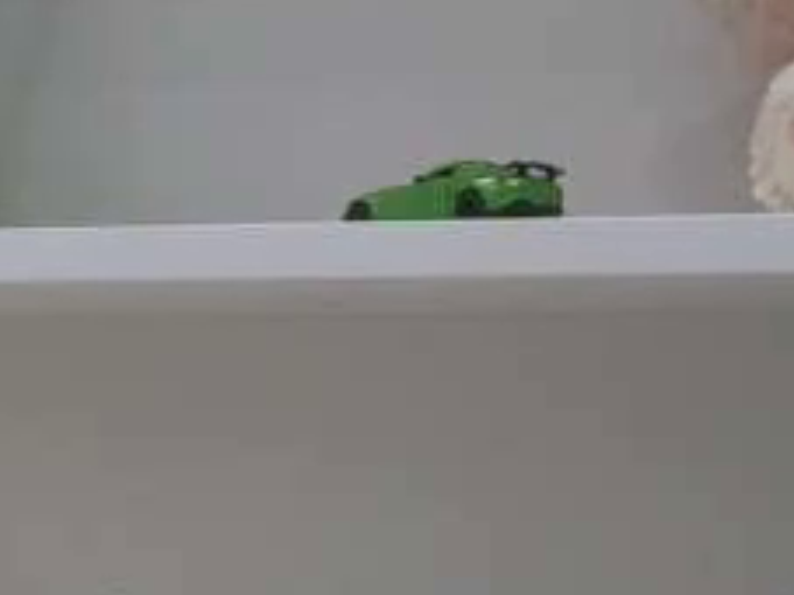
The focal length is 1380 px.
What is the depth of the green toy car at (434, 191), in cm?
49.2
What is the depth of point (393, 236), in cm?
42.8
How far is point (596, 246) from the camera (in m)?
0.42
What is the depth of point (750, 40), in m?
0.55
